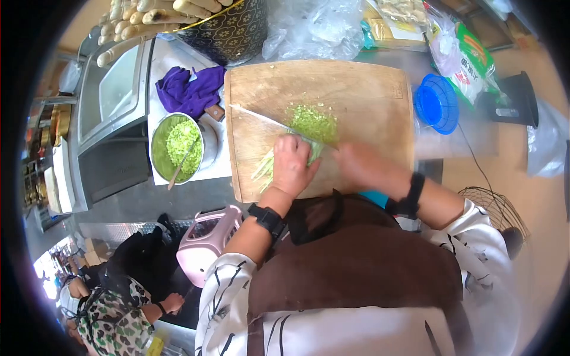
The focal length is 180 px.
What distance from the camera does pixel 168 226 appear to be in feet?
3.727

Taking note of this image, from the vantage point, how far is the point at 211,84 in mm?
362

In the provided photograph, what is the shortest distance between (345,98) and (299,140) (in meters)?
0.158

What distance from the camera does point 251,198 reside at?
0.438 meters

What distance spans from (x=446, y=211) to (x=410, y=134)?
0.288 metres

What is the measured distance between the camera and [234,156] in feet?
1.335

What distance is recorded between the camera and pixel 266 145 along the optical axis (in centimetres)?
41.0

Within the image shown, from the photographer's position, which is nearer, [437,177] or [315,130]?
[315,130]

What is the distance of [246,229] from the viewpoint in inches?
12.33

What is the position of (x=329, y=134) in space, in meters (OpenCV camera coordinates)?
(0.061, -0.105, 0.409)

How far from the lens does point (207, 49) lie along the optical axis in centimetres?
25.5

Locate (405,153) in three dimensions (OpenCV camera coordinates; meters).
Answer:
(0.286, -0.074, 0.454)

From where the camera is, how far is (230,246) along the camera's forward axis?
0.299 meters

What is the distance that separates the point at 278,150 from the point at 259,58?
0.260m

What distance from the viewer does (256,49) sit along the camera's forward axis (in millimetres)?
350

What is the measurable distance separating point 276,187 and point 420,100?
1.618 ft

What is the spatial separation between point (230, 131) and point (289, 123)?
0.455 feet

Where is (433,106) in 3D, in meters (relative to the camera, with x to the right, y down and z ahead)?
(0.422, -0.237, 0.447)

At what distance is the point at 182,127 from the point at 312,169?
1.098ft
